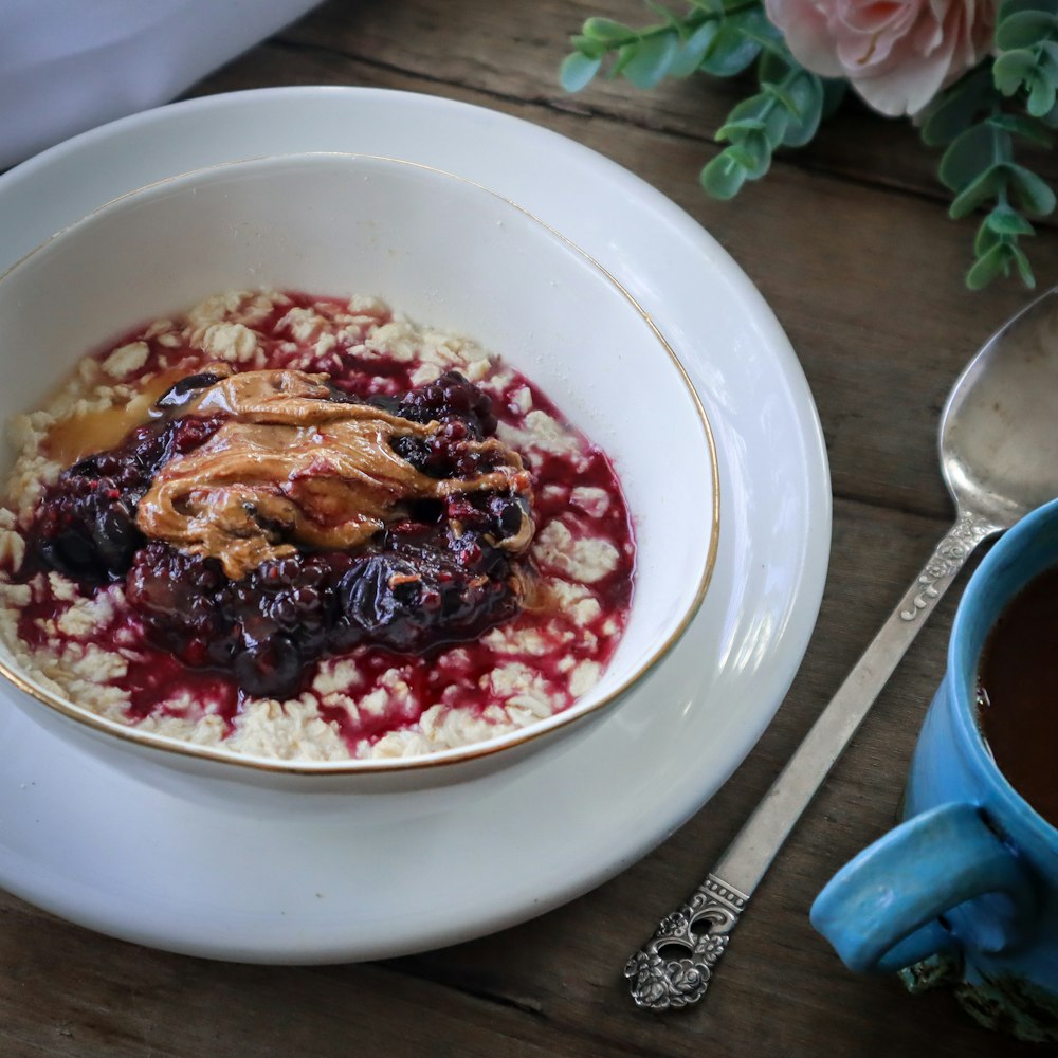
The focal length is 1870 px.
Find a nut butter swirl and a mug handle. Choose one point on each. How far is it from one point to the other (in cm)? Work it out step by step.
Nut butter swirl: pixel (302, 473), depth ≈ 40.5 cm
Mug handle: pixel (918, 890), depth ≈ 32.5 cm
Difference in the image plane ≈ 13.9 cm
Depth difference = 40.5 − 32.5 = 8.0 cm
Distance = √(difference in the image plane² + depth difference²) = √(13.9² + 8.0²) = 16.0 cm
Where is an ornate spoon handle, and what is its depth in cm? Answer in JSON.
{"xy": [789, 798], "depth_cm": 40.2}
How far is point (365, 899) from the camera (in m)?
0.371
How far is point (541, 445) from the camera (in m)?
0.436
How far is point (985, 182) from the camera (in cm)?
47.7
